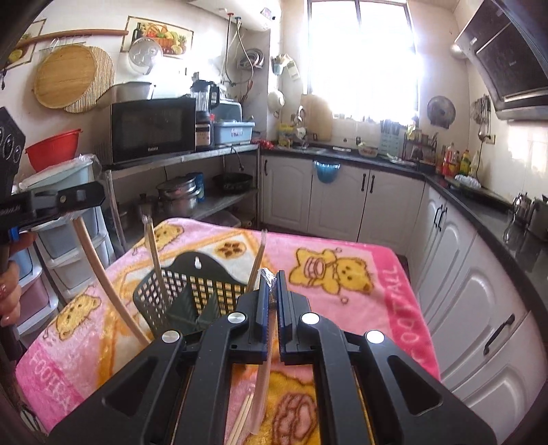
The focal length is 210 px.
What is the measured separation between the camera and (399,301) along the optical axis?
0.382 metres

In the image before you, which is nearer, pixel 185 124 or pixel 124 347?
pixel 124 347

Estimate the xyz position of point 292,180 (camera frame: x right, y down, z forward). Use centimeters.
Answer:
(15.5, -33.8, 157.0)

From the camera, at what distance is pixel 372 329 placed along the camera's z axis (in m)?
0.332

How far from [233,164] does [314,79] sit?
121.6cm

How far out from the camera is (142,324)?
0.318 metres

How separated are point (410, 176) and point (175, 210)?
1467mm

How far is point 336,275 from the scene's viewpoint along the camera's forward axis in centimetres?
48.7

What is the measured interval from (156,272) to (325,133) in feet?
6.260

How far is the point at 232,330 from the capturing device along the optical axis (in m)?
0.072

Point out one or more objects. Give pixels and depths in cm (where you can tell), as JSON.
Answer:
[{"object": "pink bear-print blanket", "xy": [377, 274], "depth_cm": 48.5}, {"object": "long bare pale wooden chopstick", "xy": [103, 281]}, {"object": "clear plastic sleeve", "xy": [264, 373]}]

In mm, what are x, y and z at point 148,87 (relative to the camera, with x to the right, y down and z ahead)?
(-541, -605, 654)

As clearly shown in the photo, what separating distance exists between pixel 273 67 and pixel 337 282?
1.957 metres

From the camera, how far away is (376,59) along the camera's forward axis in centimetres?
136.5

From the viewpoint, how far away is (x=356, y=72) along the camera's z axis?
152.2cm

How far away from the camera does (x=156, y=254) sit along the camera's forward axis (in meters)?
0.299

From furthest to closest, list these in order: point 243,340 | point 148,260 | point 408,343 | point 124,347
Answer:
point 148,260
point 408,343
point 124,347
point 243,340

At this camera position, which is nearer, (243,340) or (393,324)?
(243,340)
